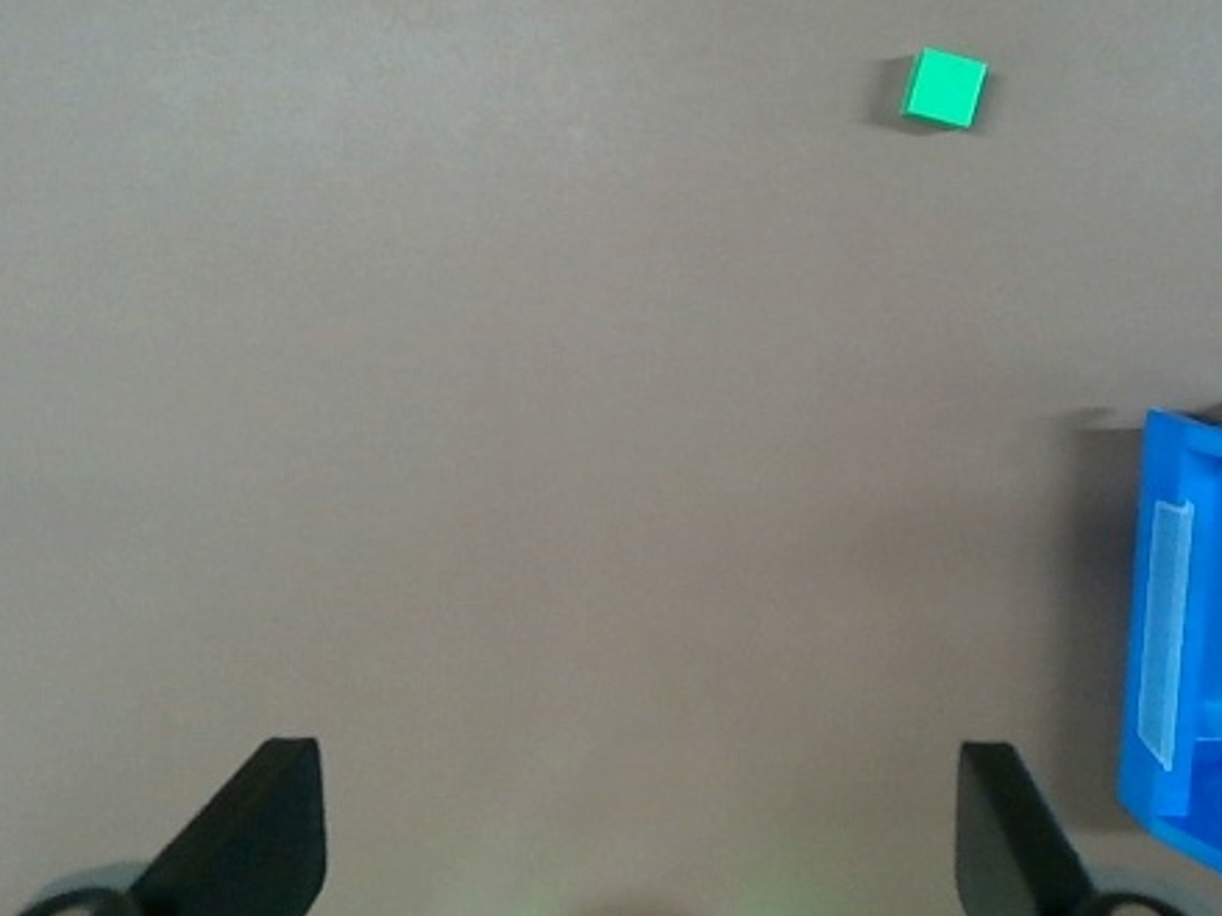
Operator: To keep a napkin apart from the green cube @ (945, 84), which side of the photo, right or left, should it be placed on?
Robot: left
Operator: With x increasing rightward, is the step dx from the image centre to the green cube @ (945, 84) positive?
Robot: yes
